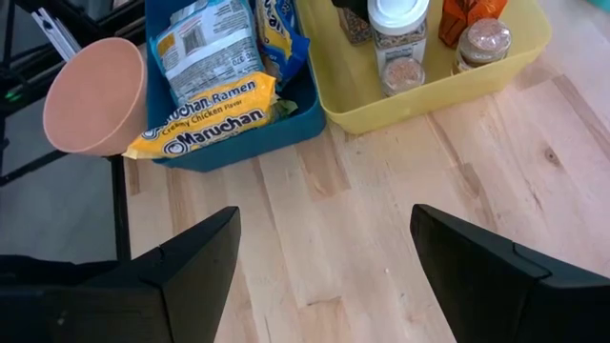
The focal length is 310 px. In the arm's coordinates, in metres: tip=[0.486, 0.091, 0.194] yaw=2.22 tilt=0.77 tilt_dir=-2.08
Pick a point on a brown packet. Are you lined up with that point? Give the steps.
Brown packet: pixel (467, 14)
Going straight down, the gripper lands at: (392, 253)
Offset right in the picture ~ 0.089 m
Offset up in the picture ~ 0.205 m
Picture right, in the arm's axes = (cos(yaw), sin(yaw)) = (cos(2.22), sin(2.22)) = (-0.605, 0.797)
Picture up, in the arm's axes = (-sin(yaw), cos(yaw)) = (-0.797, -0.605)
Move = offset right * picture right + offset up * picture up = 0.089 * (-0.605, 0.797) + 0.205 * (-0.797, -0.605) = (-0.217, -0.053) m
New position = tip + move = (0.486, 0.091) + (-0.217, -0.053) = (0.269, 0.038) m
Distance to move = sqrt((-0.217)**2 + (-0.053)**2) = 0.223 m
Lined up (within 0.02 m)? 0.223 >= 0.02, so no
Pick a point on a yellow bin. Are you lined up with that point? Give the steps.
Yellow bin: pixel (348, 68)
Going straight down, the gripper lands at: (392, 253)
Offset right in the picture ~ -0.031 m
Offset up in the picture ~ 0.204 m
Picture right, in the arm's axes = (cos(yaw), sin(yaw)) = (cos(2.22), sin(2.22)) = (-0.605, 0.797)
Picture up, in the arm's axes = (-sin(yaw), cos(yaw)) = (-0.797, -0.605)
Move = offset right * picture right + offset up * picture up = -0.031 * (-0.605, 0.797) + 0.204 * (-0.797, -0.605) = (-0.144, -0.148) m
New position = tip + move = (0.486, 0.091) + (-0.144, -0.148) = (0.342, -0.057) m
Distance to move = sqrt((-0.144)**2 + (-0.148)**2) = 0.206 m
Lined up (within 0.02 m)? 0.206 >= 0.02, so no
